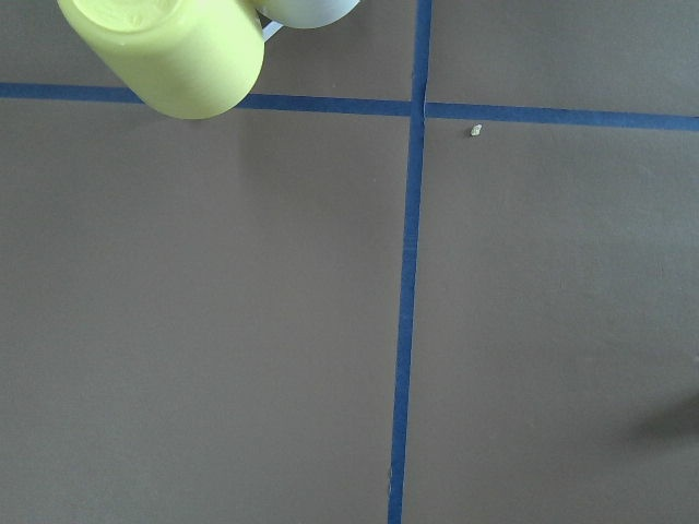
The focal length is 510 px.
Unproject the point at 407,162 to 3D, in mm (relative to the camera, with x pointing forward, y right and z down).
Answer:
(340, 39, -69)

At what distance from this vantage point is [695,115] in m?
0.337

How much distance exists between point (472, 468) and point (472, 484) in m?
0.011

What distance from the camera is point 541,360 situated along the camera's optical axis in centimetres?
35.2

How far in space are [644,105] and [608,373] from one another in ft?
0.602

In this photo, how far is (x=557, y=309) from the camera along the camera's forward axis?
34.9cm

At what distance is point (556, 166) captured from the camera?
340 mm

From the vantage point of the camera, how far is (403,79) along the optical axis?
335 millimetres

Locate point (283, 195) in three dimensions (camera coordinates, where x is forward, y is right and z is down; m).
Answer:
(0.342, -0.045, -0.046)

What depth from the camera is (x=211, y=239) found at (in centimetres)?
34.4

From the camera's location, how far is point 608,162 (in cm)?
34.0

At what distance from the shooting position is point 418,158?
1.115 feet

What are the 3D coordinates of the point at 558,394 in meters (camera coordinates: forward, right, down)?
(0.354, 0.145, 0.090)

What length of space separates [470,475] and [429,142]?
0.234 m

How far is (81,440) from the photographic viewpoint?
356 millimetres

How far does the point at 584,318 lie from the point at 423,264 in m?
0.118

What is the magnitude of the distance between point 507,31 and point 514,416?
26.1cm

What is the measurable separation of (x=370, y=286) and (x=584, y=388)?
0.543 ft
